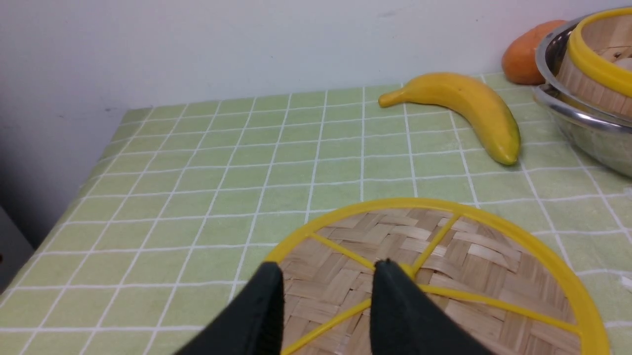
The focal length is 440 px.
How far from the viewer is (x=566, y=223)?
1.072 feet

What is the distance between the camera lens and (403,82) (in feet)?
1.849

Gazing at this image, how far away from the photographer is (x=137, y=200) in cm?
44.2

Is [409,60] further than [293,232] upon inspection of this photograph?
Yes

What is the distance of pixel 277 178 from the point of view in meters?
0.435

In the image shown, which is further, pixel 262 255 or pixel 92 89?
pixel 92 89

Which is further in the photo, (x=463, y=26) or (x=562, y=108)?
(x=463, y=26)

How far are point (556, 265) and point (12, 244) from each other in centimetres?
77.3

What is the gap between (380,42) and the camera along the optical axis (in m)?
0.534

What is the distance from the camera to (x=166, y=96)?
603 millimetres

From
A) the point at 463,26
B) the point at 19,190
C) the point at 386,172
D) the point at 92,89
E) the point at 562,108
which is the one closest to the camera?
the point at 562,108

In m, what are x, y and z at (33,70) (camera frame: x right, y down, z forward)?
(-0.377, -0.150, 0.593)

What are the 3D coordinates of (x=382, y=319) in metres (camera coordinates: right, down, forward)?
(0.015, 0.031, 0.101)

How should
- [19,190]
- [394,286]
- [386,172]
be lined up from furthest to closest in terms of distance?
[19,190]
[386,172]
[394,286]

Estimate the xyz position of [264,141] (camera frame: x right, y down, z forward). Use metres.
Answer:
(-0.059, -0.047, 0.498)

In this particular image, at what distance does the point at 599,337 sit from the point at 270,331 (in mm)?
231

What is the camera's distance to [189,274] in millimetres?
349

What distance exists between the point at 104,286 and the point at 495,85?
17.66 inches

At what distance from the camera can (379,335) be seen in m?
0.105

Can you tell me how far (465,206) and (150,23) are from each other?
1.391 feet

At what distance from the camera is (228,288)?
13.08 inches

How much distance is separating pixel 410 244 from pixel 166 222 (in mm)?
222

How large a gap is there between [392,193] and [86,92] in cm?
45.9
